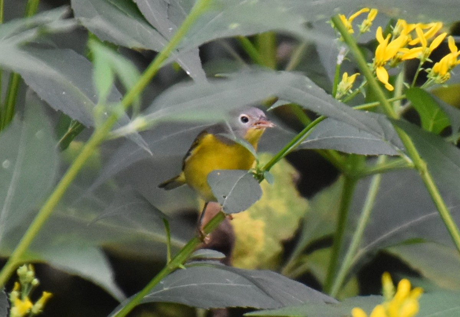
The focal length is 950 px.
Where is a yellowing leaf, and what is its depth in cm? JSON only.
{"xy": [269, 220], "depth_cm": 82.3}
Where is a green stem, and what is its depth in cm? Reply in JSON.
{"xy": [358, 232], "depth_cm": 75.6}
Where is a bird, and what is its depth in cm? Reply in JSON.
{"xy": [220, 150], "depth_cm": 79.9}
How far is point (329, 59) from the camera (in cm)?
61.9
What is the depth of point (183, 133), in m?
0.646
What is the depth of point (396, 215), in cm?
80.7
